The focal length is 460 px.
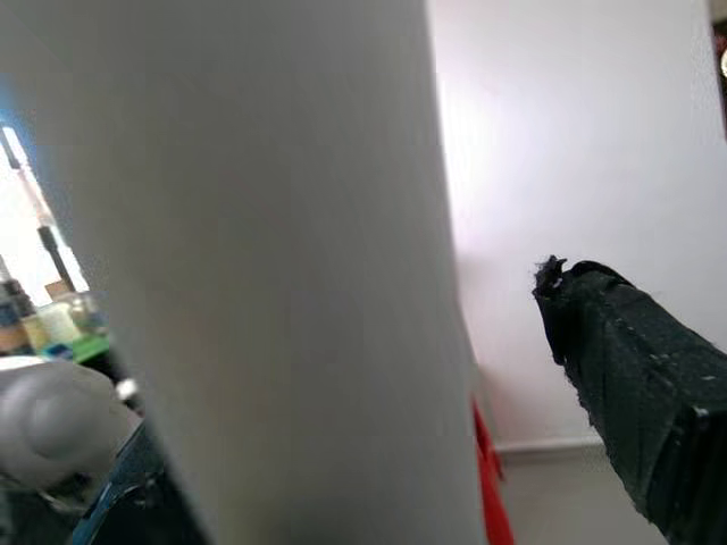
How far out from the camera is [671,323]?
0.226ft

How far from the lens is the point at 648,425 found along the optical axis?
0.064m

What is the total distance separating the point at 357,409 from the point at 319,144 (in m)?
0.027

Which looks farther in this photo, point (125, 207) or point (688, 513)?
point (688, 513)

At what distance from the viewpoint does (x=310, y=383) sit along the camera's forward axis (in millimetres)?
47

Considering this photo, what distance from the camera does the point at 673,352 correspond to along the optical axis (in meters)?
0.064

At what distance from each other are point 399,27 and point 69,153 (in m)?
0.040

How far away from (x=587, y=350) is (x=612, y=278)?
0.014 meters

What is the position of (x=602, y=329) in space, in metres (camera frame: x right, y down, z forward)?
(0.038, 0.010, 0.074)

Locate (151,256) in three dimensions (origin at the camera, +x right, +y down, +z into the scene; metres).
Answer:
(-0.020, -0.001, 0.043)

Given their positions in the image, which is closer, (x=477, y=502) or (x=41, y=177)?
(x=41, y=177)

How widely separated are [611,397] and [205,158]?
0.222 feet

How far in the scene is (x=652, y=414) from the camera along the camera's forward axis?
6.2 cm

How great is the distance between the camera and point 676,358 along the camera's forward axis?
62 millimetres

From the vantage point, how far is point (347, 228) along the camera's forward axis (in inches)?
1.80

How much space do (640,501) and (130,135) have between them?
0.081 m

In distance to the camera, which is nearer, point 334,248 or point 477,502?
point 334,248

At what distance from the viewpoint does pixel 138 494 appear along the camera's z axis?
0.176 ft

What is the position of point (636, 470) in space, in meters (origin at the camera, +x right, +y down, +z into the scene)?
(0.041, 0.030, 0.069)

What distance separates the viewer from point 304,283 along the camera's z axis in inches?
1.74
